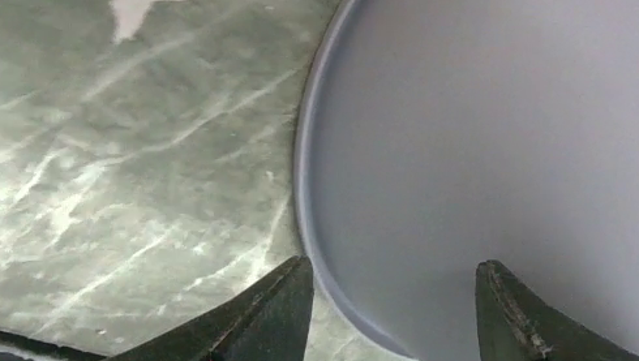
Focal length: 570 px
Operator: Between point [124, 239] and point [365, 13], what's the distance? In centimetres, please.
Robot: 11.9cm
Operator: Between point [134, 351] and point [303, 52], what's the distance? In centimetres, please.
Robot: 14.8cm
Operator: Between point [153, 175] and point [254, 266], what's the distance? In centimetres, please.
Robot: 5.7cm
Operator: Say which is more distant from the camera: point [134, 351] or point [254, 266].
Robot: point [254, 266]
